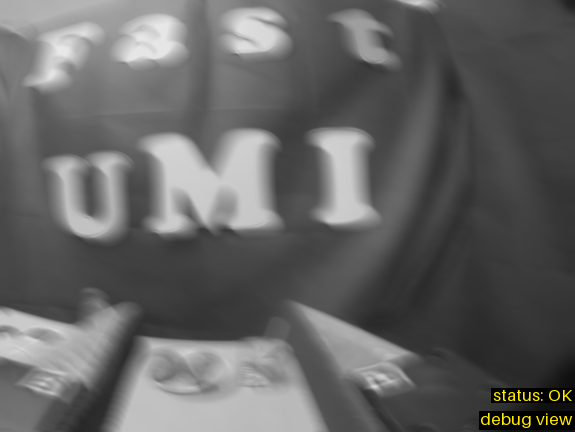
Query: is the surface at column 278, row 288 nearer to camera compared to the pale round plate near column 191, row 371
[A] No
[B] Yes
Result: [A]
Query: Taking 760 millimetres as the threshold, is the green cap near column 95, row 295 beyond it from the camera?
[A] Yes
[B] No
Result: [B]
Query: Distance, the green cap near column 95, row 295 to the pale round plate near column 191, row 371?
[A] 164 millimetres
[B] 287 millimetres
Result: [B]
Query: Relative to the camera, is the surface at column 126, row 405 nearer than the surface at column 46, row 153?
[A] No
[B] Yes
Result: [B]
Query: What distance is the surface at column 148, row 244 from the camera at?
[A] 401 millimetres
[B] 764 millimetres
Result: [B]
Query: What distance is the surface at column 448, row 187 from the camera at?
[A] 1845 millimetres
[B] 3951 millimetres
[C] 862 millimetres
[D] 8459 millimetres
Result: [C]
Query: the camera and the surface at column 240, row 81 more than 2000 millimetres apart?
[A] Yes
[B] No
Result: [B]
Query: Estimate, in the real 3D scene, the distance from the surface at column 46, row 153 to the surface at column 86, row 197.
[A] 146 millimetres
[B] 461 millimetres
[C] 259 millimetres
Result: [C]
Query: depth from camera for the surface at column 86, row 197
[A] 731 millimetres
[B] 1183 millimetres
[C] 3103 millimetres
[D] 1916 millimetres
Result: [A]
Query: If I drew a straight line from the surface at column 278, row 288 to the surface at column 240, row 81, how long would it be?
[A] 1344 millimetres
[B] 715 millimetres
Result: [B]
